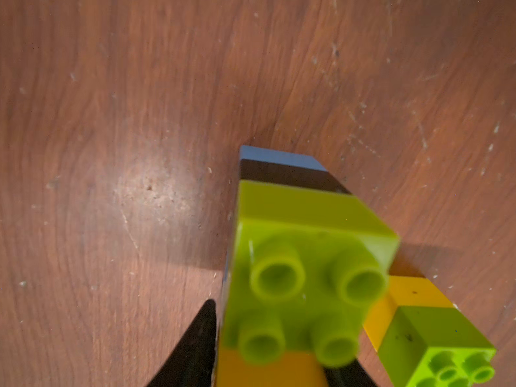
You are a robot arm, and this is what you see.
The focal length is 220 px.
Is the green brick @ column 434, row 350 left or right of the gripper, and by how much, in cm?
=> right: 6.5
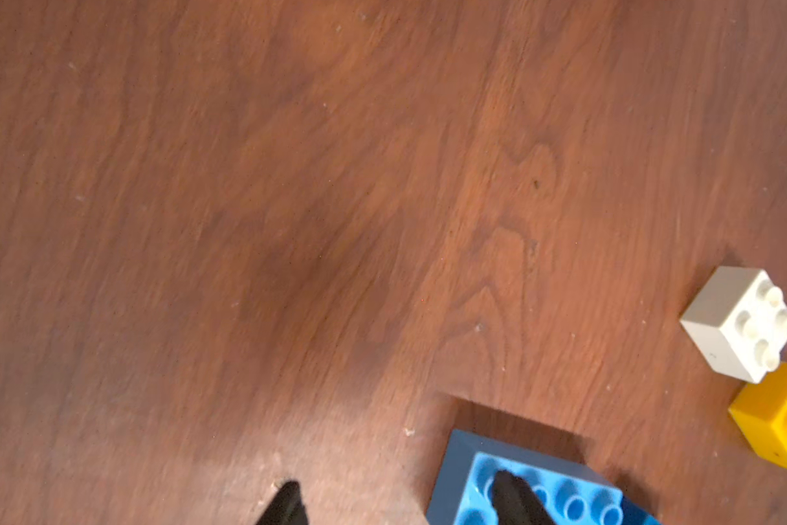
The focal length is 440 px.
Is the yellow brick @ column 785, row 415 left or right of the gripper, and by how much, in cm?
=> right: 15.6
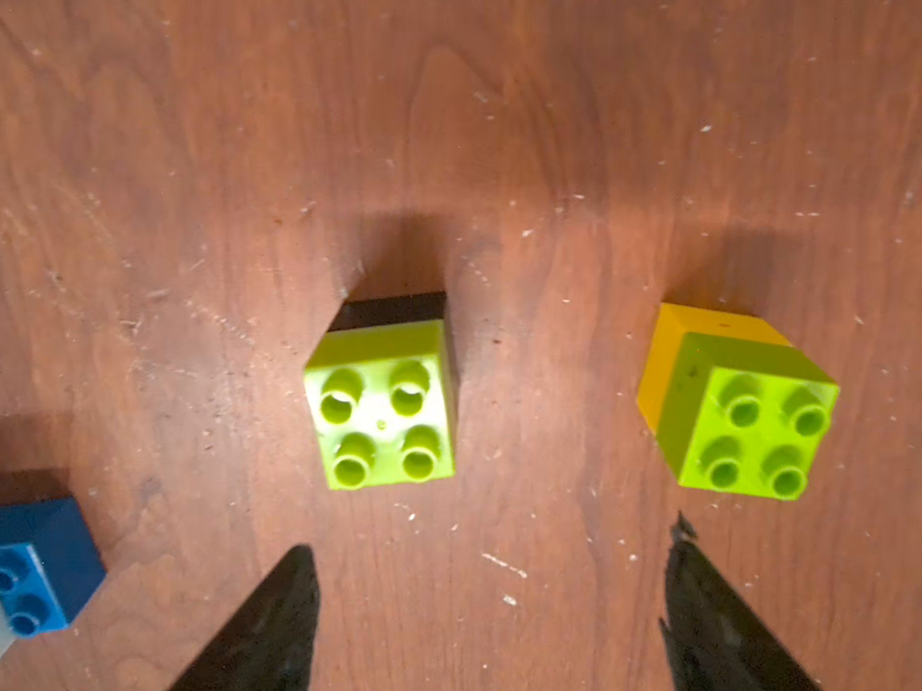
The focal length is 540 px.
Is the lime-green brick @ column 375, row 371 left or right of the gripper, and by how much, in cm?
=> left: 3.1
